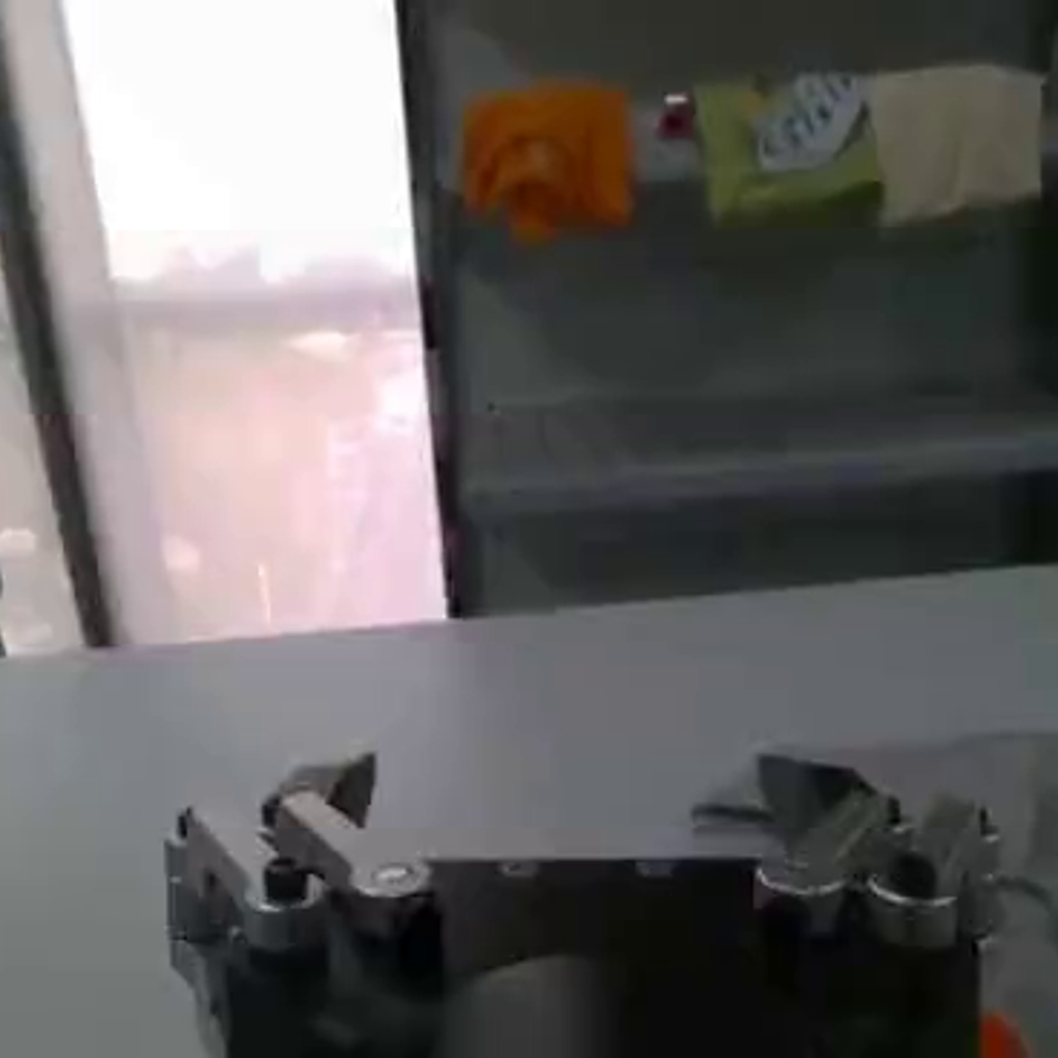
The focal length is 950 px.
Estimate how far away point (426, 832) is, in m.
0.38
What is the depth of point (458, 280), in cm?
141.2
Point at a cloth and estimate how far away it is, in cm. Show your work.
Position in the image: (953, 116)
Edge pixels: (877, 151), (1040, 129)
Span in pixels = √((1040 - 877)² + (151 - 129)²) = 164 px
Physical span ≈ 18.8 cm
Distance = focal length · physical span / span in pixels = 950 · 18.8 / 164 = 108.9 cm
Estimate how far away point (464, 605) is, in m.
1.53
